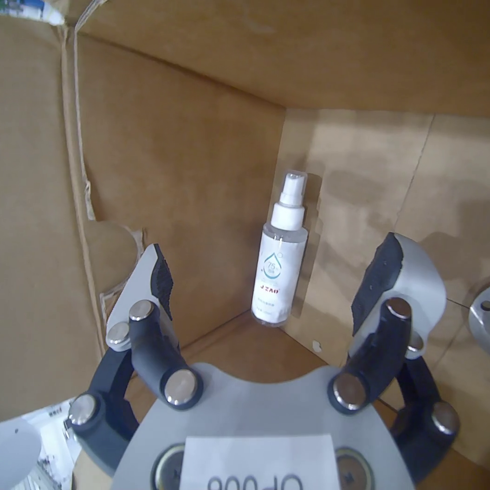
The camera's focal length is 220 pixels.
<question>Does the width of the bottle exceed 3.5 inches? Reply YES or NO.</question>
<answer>NO</answer>
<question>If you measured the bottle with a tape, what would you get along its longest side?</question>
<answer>5 inches</answer>
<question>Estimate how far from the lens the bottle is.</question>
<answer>7 inches</answer>
